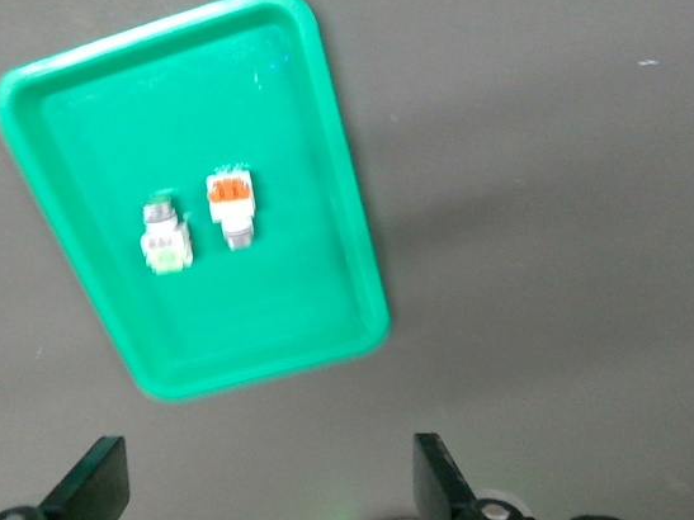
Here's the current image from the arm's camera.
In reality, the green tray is 261 millimeters wide.
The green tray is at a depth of 412 millimeters.
